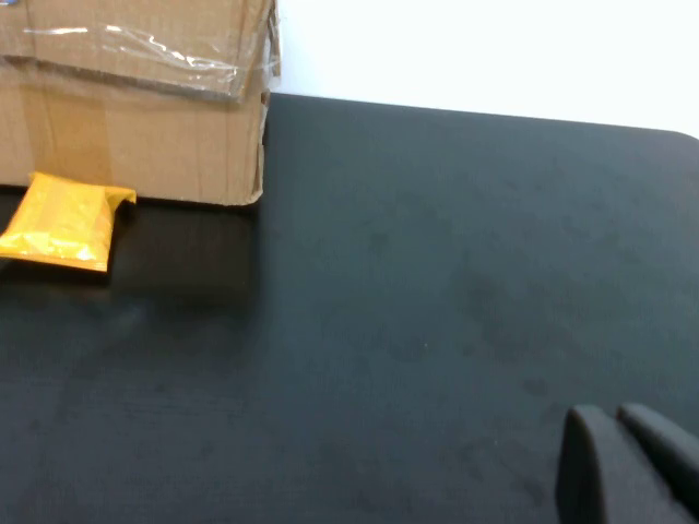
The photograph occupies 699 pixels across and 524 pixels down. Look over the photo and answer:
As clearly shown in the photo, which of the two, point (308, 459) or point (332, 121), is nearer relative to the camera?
point (308, 459)

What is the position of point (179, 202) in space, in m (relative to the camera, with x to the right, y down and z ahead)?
(-0.124, -0.055, 0.491)

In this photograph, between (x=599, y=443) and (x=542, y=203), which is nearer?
(x=599, y=443)

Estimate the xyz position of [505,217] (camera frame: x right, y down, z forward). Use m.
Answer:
(0.130, -0.048, 0.545)

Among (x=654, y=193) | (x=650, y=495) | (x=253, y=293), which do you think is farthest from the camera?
(x=654, y=193)

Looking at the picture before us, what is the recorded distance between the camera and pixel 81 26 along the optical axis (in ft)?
1.26

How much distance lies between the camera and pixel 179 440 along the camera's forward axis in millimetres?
343

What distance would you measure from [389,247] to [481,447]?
17.3 cm

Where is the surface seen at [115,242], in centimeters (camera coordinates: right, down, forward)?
(-15.6, -2.3, 44.8)

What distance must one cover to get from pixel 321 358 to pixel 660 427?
0.993ft

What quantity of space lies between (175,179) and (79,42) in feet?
0.37

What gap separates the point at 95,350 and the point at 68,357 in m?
0.01

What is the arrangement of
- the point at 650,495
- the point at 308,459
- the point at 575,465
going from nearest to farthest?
1. the point at 650,495
2. the point at 575,465
3. the point at 308,459

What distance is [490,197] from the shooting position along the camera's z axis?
0.56 meters

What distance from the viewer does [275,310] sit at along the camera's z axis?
0.42 meters

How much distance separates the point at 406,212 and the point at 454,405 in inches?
7.42

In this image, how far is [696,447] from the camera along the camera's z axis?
98 millimetres

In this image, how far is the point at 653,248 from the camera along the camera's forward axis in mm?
548

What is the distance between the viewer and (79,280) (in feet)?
1.37

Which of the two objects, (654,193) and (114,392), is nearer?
(114,392)

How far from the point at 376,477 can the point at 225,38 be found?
0.26 meters

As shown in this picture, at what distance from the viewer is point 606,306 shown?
482mm

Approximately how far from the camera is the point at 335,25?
0.63 metres
